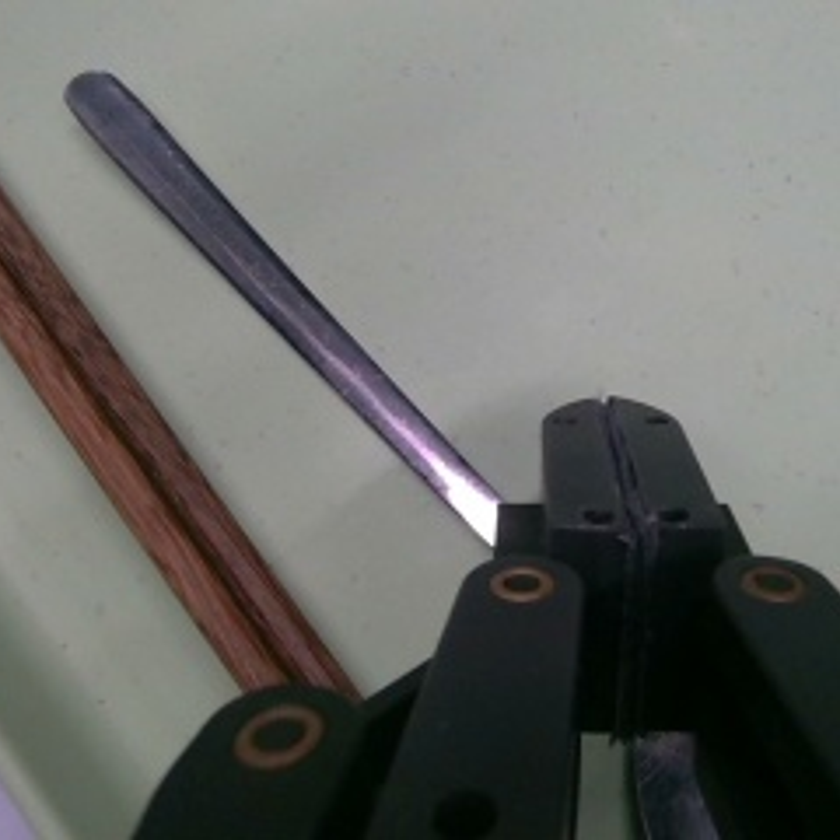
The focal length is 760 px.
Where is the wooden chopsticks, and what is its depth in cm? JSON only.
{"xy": [47, 334], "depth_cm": 11.8}
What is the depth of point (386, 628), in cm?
10.8
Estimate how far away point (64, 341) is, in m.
0.117
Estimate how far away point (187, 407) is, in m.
0.117
